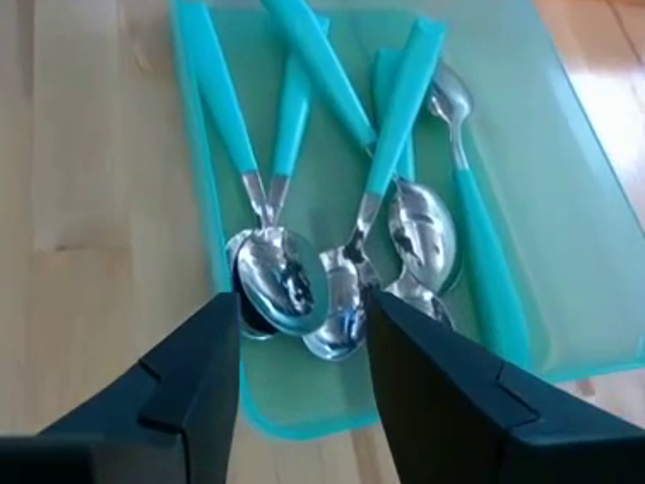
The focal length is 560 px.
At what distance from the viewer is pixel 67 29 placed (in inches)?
11.18

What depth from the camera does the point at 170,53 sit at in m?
0.297

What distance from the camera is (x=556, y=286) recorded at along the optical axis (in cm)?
31.1

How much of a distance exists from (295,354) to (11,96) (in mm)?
188

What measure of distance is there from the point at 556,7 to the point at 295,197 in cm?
26.2

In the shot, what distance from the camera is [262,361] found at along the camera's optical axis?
0.811ft

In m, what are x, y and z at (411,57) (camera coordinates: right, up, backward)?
(0.047, 0.100, -0.304)

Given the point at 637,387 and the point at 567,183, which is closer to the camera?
the point at 637,387

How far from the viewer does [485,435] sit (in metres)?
0.064

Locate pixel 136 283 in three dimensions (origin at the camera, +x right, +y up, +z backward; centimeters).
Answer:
(-8.4, -1.9, -24.4)

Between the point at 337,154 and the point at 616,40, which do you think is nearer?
the point at 337,154

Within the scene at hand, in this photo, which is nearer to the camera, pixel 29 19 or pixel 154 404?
pixel 154 404

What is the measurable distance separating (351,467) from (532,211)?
17.7cm

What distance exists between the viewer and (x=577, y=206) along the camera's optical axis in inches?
13.31

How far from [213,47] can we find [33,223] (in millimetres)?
129

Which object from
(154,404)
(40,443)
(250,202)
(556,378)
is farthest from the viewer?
(556,378)

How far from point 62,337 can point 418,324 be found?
0.608ft

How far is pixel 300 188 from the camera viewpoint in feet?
0.938

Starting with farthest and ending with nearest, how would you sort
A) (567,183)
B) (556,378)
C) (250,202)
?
(567,183)
(556,378)
(250,202)

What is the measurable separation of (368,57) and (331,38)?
0.025 metres

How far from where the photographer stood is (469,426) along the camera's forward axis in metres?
0.068

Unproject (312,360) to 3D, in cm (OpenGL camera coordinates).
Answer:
(-0.5, -5.3, -25.4)

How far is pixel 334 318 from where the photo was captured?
245 millimetres
